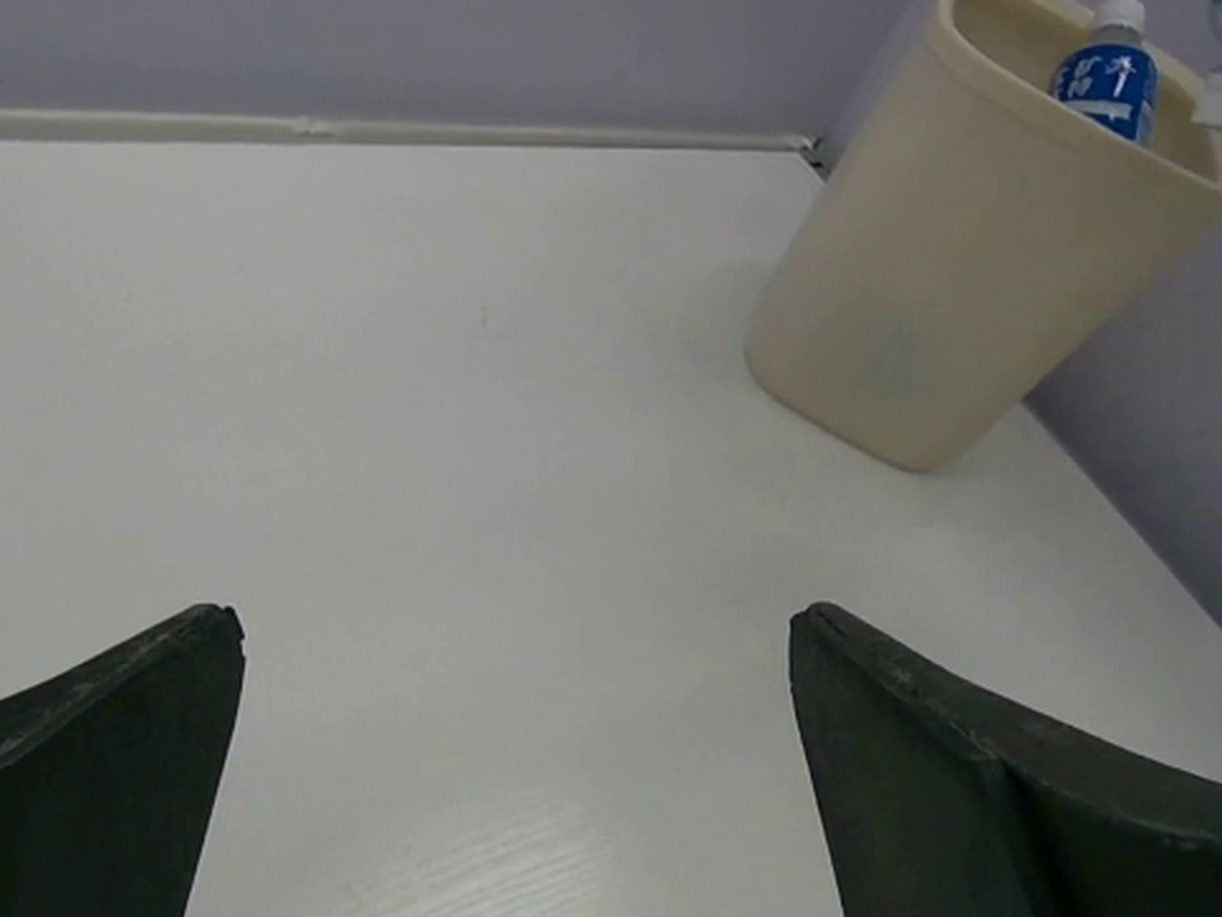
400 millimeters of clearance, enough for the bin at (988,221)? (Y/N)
Y
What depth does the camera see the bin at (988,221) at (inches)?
22.0 inches
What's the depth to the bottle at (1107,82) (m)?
0.588 meters
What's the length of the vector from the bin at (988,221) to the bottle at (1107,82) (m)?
0.130 meters
